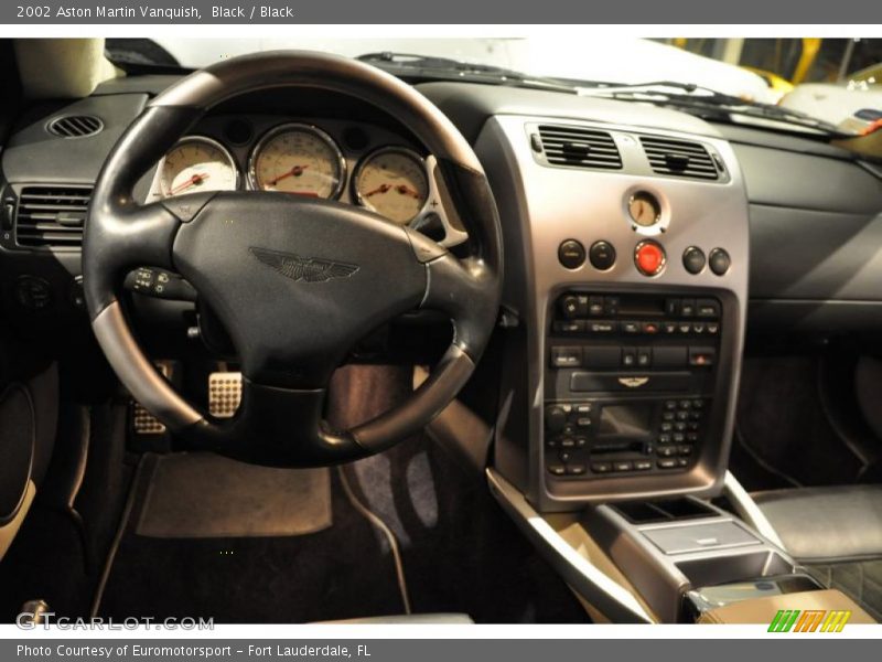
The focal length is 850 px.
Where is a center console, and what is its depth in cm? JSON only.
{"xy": [619, 305], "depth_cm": 103.7}
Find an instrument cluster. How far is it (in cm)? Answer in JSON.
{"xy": [305, 167], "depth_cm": 104.2}
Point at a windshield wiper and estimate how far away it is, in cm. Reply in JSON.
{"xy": [705, 103], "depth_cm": 131.2}
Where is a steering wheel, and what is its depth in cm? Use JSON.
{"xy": [291, 269], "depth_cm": 79.0}
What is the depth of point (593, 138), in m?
1.040
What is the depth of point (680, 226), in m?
1.046
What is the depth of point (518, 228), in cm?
98.9
